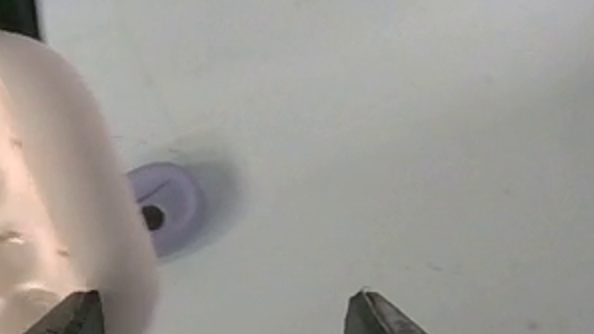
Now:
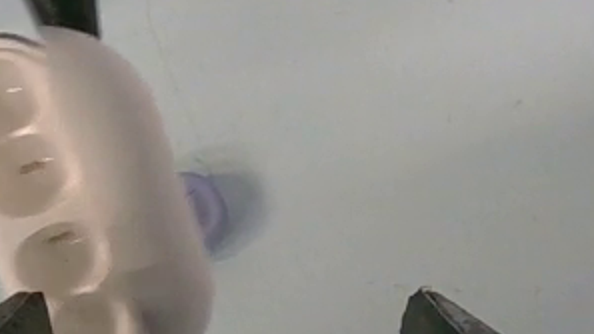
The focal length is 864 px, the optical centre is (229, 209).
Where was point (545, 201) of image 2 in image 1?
[517, 177]
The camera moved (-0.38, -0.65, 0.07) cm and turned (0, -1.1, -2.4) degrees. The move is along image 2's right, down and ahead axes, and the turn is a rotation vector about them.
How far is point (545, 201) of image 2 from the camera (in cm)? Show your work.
In image 1: (517, 177)
Lens distortion: small
Without the rotation = (517, 177) rotated by (0, 1.1, 2.4) degrees = (537, 189)
Shift in y = 189 - 201 = -12 px
Pixels from centre = 189 - 209 = -20 px
Depth = (focal length * move down - pixels from centre * move ahead) / shift = (864 * (-0.65) - (-20) * 0.07) / (-12) = (-561.6 - (-1.4)) / (-12) = -560.2 / (-12) = 46.7 cm
